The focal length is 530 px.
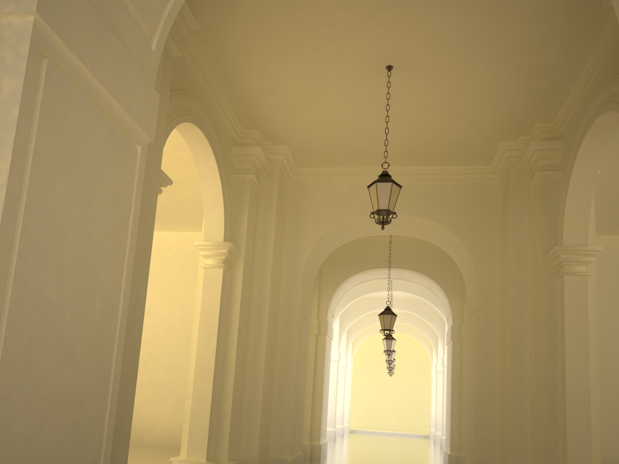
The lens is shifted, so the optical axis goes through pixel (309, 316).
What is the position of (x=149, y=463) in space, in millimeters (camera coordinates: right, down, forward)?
(-3586, 3305, 11873)

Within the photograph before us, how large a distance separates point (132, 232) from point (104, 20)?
57.1 inches

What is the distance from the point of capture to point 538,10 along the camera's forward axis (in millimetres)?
6651

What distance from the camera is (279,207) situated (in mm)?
10902

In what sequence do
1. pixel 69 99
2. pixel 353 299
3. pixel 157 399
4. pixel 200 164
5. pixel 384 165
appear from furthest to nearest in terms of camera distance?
pixel 353 299 > pixel 157 399 > pixel 384 165 > pixel 200 164 > pixel 69 99

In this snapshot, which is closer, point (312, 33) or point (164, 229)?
point (312, 33)

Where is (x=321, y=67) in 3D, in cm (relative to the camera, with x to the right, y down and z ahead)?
(19, -379, 804)

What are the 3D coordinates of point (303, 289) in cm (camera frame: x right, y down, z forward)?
(-14, -59, 1134)

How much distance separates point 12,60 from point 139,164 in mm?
1309

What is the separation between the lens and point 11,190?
2.81m

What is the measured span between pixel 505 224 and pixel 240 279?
17.1ft

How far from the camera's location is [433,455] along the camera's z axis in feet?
62.1

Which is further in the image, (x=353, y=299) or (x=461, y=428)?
(x=353, y=299)

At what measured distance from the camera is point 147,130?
13.8 feet

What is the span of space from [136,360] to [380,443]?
19.3 meters

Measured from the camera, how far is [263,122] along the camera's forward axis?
9.76 m

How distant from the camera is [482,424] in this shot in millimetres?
10238

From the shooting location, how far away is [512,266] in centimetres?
967

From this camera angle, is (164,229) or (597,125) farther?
(164,229)

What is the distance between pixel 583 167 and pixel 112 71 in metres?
7.05

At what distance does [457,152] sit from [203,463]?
7.51 meters

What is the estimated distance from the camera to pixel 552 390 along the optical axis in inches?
334

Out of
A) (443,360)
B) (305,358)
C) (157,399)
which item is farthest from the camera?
(443,360)
